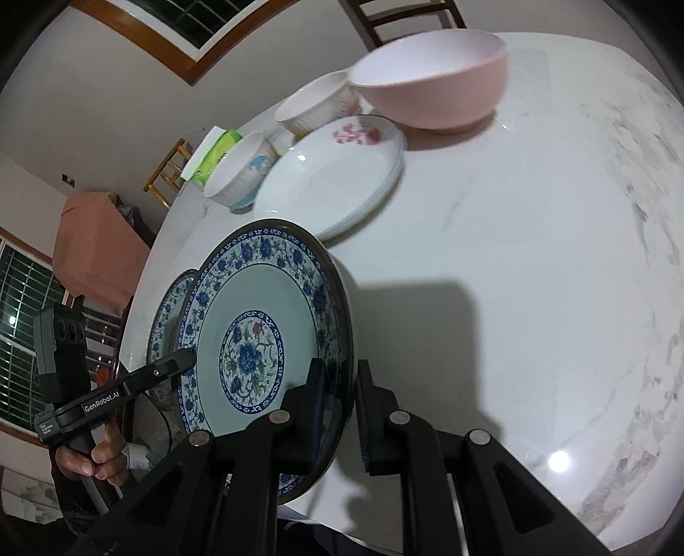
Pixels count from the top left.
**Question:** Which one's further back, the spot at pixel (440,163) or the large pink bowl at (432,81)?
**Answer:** I think the spot at pixel (440,163).

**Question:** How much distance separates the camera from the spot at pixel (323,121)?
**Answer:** Approximately 25.7 cm.

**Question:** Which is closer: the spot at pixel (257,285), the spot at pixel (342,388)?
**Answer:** It looks like the spot at pixel (342,388) is nearer.

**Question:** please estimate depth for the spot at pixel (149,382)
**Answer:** Roughly 16.4 cm.

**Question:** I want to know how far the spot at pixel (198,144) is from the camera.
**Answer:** Approximately 122.9 cm.

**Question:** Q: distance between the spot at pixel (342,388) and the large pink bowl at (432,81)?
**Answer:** They're about 19.2 cm apart.

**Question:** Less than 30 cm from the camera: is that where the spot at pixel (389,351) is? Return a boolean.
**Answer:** true

